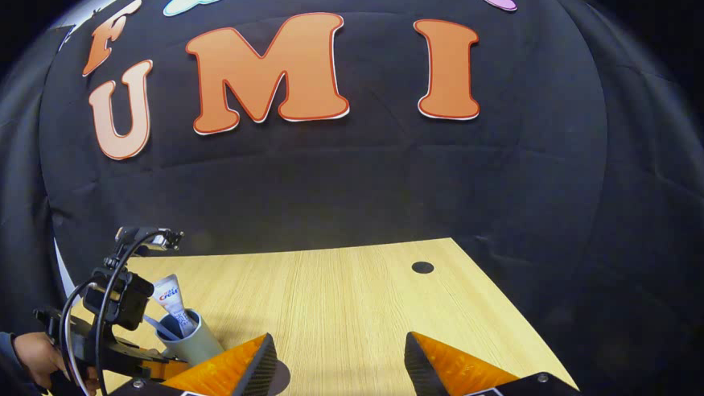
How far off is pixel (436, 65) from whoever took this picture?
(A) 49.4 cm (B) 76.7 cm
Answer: A
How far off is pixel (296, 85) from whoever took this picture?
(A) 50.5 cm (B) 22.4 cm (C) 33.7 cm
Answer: A
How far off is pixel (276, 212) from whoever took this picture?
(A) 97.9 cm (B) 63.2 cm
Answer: B
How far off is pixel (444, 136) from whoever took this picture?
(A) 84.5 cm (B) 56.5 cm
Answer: B
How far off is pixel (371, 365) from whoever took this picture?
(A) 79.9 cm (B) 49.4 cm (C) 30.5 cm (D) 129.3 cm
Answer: C
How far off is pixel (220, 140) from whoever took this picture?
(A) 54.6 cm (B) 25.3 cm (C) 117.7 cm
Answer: A
